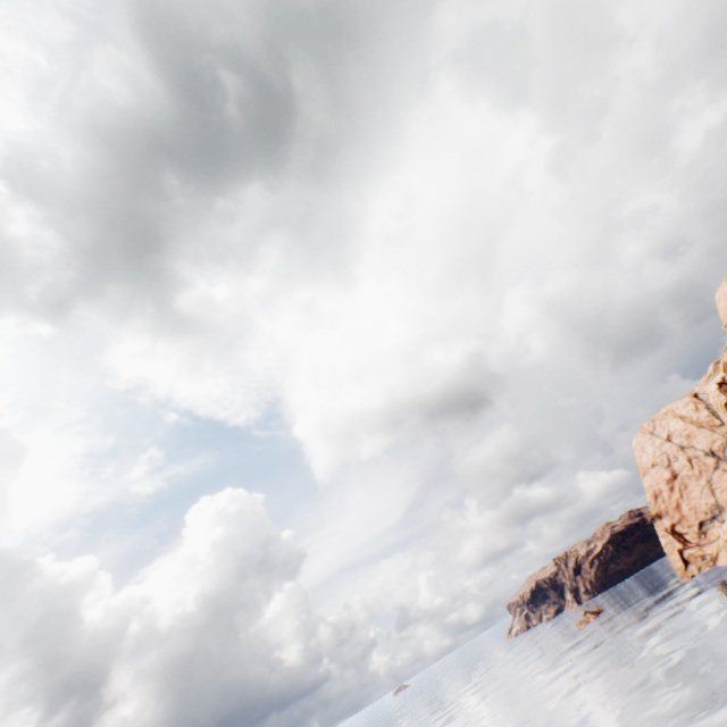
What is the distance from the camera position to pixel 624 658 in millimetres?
49688

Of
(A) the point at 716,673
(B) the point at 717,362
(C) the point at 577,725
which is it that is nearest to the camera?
(A) the point at 716,673

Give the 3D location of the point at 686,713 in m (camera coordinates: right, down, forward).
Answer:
(25.73, 27.90, 28.94)

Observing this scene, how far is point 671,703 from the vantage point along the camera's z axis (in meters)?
31.7

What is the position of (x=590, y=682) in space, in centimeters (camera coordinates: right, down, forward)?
(3037, 4271, 4872)

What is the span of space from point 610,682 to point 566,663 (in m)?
25.5

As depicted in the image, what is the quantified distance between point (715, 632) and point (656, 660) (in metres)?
7.26

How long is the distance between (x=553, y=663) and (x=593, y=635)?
1026cm

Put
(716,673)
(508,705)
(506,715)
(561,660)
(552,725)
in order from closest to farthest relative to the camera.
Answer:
(716,673), (552,725), (506,715), (508,705), (561,660)

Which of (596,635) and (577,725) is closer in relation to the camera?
(577,725)

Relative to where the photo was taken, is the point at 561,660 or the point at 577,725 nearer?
the point at 577,725

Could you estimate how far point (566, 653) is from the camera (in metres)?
71.8

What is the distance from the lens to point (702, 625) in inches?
1737

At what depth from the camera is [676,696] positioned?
106ft

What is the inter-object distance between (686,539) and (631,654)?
4324 cm

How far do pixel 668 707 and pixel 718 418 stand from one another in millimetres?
65706

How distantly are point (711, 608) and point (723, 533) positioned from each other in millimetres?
18135

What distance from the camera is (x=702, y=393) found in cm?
7775

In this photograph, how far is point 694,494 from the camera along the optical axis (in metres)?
78.4

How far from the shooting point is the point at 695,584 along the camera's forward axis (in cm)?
6319

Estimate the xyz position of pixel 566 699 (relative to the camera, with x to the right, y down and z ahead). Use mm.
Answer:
(26827, 44412, 48094)

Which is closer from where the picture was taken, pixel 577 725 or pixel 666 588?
pixel 577 725

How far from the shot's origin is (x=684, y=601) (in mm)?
57656
